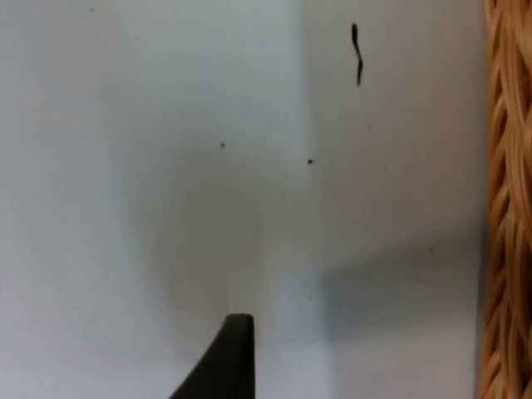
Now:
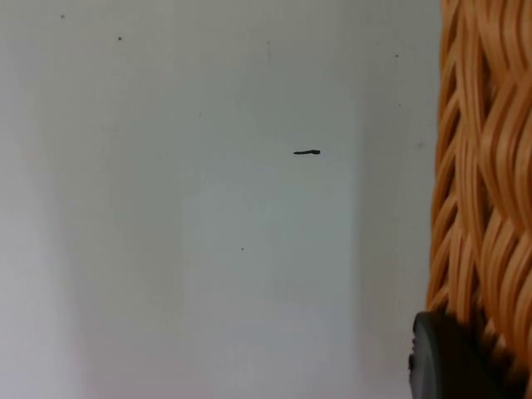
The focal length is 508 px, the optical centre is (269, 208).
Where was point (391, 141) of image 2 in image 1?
out of view
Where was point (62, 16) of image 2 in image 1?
[224, 143]
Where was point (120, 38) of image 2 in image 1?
[311, 161]
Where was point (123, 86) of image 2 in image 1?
[318, 232]
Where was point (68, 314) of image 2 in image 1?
out of view
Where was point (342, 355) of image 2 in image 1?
out of view
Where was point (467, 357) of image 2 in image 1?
on the gripper
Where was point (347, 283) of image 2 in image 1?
out of view
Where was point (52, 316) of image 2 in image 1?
out of view
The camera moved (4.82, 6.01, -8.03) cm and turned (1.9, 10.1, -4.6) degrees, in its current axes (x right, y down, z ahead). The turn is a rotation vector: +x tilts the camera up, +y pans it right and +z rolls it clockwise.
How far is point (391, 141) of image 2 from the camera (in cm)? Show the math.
Same point in image 1: out of view, so can't triangulate
Estimated depth ≈ 26.6 cm
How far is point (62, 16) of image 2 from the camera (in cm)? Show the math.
Same point in image 1: (224, 143)
Lens distortion: small
With the camera's turn undone = (224, 143) rotated by (-1.9, -10.1, 4.6) degrees = (137, 151)
Disparity in y = 151 - 16 = 135 px
Pixels from centre = 151 - 208 = -57 px
Depth = (focal length * move down - pixels from centre * move ahead) / disparity = (508 * 6.01 - (-57) * (-8.03)) / 135 = (3053.08 - 457.71) / 135 = 2595.37 / 135 = 19.2 cm
